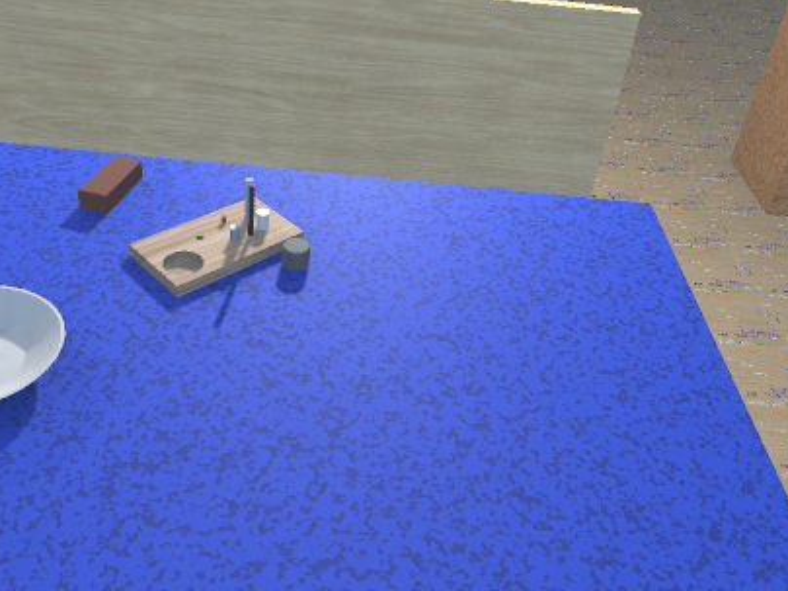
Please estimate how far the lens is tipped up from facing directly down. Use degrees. ~52 degrees
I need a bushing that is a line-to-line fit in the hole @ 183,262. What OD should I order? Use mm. ~37 mm
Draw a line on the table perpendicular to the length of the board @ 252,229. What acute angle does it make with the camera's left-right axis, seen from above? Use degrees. ~40 degrees
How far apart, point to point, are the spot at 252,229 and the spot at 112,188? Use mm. ~152 mm
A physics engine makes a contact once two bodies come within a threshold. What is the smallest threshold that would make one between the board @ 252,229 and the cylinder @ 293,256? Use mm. ~10 mm
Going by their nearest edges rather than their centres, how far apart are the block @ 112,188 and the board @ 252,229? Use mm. ~70 mm
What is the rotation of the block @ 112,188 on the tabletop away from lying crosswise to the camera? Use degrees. ~77 degrees
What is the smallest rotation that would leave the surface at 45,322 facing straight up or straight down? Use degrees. ~36 degrees
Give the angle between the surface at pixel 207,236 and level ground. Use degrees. ~1 degree
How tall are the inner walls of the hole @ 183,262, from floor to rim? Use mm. ~9 mm
